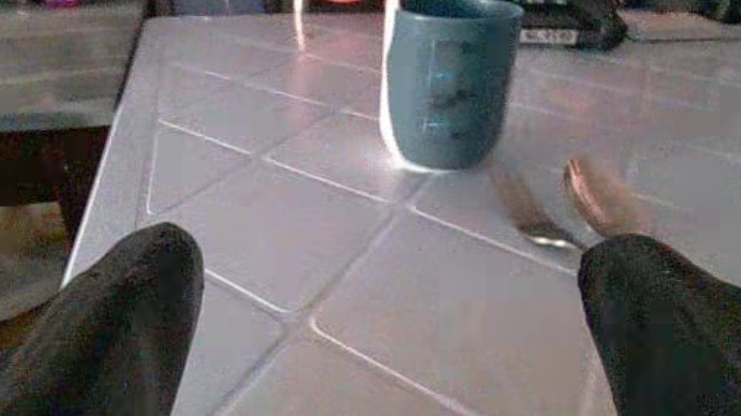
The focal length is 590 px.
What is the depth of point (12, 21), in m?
0.668
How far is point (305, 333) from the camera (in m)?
0.228
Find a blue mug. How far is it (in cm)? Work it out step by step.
Pixel: (451, 46)
Endpoints: (383, 77), (507, 84)
Span in pixels = sqrt((507 - 383)^2 + (84 - 77)^2) = 124 px
Physical span: about 6.9 cm
Depth = focal length * physical span / span in pixels = 590 * 6.9 / 124 = 32.8 cm
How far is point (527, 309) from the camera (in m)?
0.245
